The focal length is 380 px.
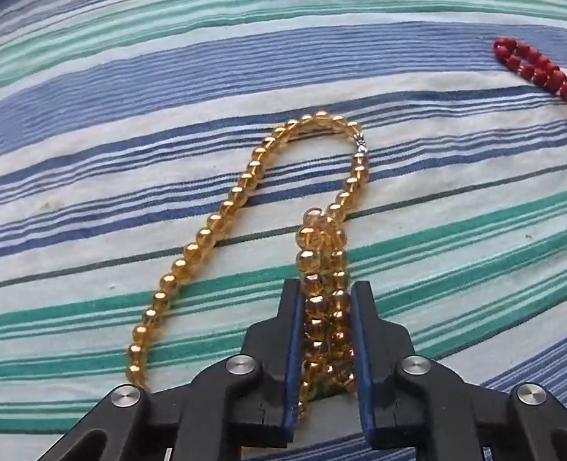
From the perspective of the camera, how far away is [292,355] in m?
0.083

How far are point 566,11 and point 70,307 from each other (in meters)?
0.425

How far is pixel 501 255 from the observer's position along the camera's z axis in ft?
0.438

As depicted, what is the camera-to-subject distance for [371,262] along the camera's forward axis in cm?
13.4

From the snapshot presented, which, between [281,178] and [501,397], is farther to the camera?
[281,178]

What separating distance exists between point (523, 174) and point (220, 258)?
14.1 cm

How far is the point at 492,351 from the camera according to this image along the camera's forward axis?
0.385ft

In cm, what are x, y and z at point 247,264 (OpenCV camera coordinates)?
(-1.3, 1.2, 13.4)

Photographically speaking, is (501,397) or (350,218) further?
(350,218)

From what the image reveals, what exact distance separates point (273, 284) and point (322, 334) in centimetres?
2.8

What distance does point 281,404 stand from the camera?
7.1 cm

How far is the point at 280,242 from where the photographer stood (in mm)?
138

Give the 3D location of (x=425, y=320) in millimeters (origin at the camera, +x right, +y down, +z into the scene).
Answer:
(49, 33, 124)

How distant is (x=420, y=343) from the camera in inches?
4.75

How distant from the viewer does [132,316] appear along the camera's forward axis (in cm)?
12.5

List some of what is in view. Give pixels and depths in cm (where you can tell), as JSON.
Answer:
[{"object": "bracelet", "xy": [541, 72]}, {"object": "yellow bead necklace", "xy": [229, 219]}, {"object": "striped bedsheet", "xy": [511, 280], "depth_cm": 12.9}]

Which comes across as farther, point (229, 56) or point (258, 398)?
point (229, 56)
